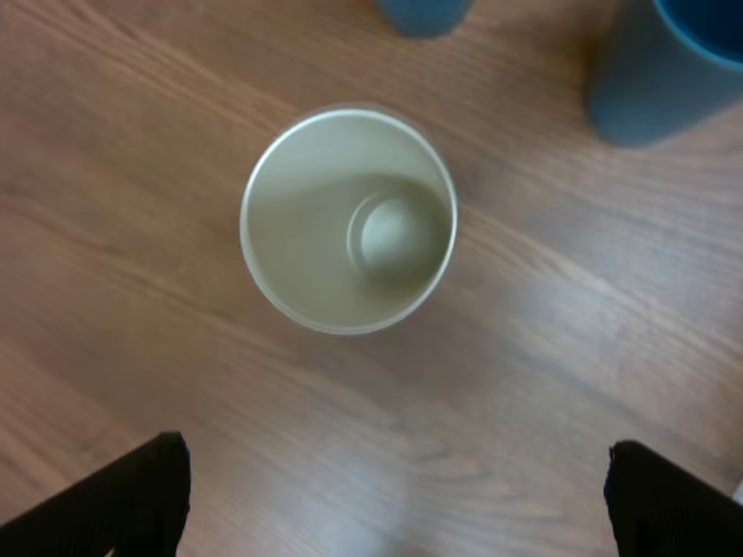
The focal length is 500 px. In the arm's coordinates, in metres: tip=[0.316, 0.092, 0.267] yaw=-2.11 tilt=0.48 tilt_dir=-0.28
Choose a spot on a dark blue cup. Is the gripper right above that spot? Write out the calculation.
Dark blue cup: pixel (695, 53)
Where the gripper would land: (452, 327)
Gap right in the picture ≈ 0.096 m
Gap up in the picture ≈ 0.118 m
Picture right, in the arm's axes = (cos(yaw), sin(yaw)) = (cos(-2.11), sin(-2.11)) = (-0.513, -0.858)
Picture up, in the arm's axes = (-sin(yaw), cos(yaw)) = (0.858, -0.513)
Move = gap right · picture right + gap up · picture up = 0.096 · (-0.513, -0.858) + 0.118 · (0.858, -0.513) = (0.052, -0.143) m
Goal = tip + move = (0.316, 0.092) + (0.052, -0.143) = (0.368, -0.051) m
Length of the move = √(0.052² + (-0.143)²) = 0.152 m
Lined up (within 0.02 m)? 0.152 ≥ 0.02, so no
